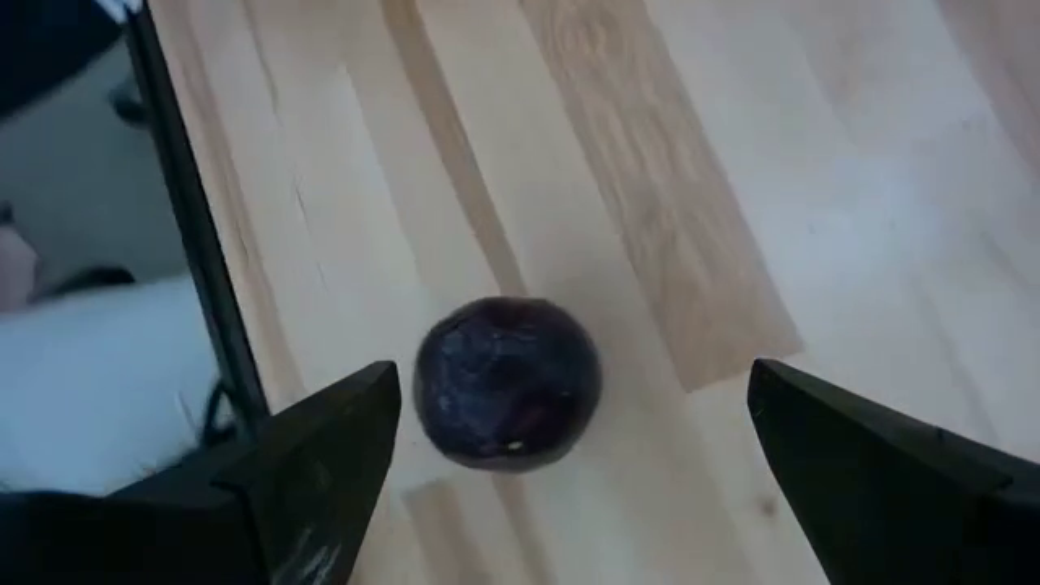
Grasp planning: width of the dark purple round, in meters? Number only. 0.062
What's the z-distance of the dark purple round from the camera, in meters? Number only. 0.168
